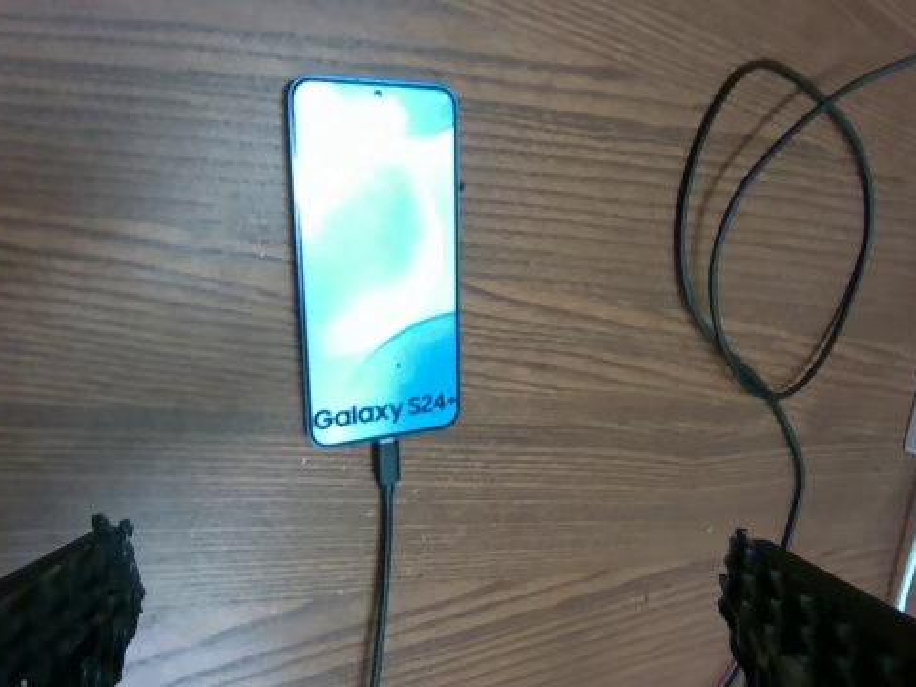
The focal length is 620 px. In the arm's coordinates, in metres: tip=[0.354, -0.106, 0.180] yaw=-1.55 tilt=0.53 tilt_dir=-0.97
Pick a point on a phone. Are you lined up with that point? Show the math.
Phone: pixel (373, 126)
Spot straight below the gripper: (236, 353)
Error right in the picture ≈ 0.058 m
Error up in the picture ≈ 0.095 m
Picture right, in the arm's axes = (cos(yaw), sin(yaw)) = (cos(-1.55), sin(-1.55)) = (0.021, -1.000)
Picture up, in the arm's axes = (-sin(yaw), cos(yaw)) = (1.000, 0.021)
Move = error right × picture right + error up × picture up = 0.058 × (0.021, -1.000) + 0.095 × (1.000, 0.021) = (0.096, -0.056) m
New position = tip + move = (0.354, -0.106) + (0.096, -0.056) = (0.450, -0.162) m
Distance to move = √(0.096² + (-0.056)²) = 0.111 m
Lined up (within 0.02 m)? 0.111 ≥ 0.02, so no
